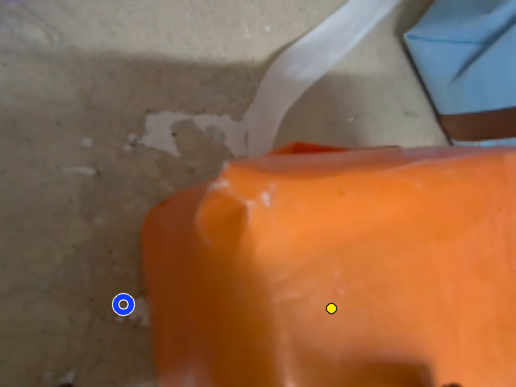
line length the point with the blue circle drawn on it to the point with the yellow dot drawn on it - 8.2 cm
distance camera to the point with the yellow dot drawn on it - 7.7 cm
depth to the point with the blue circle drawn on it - 12.8 cm
